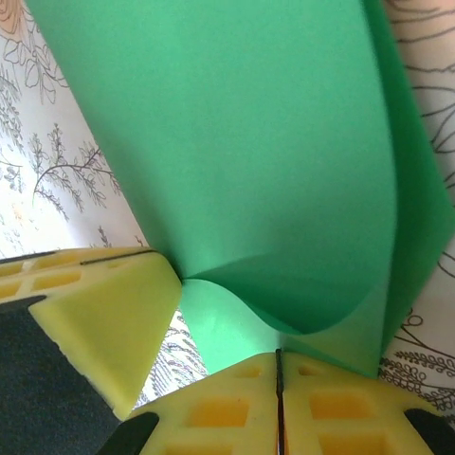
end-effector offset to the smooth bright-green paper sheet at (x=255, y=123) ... Left: 0.5 centimeters, up: 6.0 centimeters, forward: 0.3 centimeters
